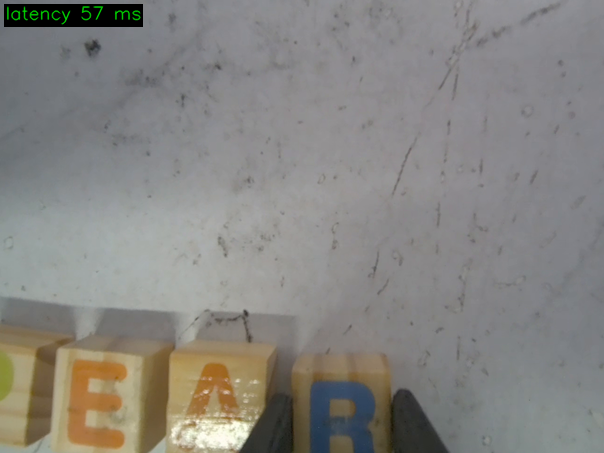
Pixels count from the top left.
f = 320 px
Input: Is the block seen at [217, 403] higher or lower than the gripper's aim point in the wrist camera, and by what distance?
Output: Up: 2 mm.
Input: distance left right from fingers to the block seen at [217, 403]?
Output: Left: 37 mm.
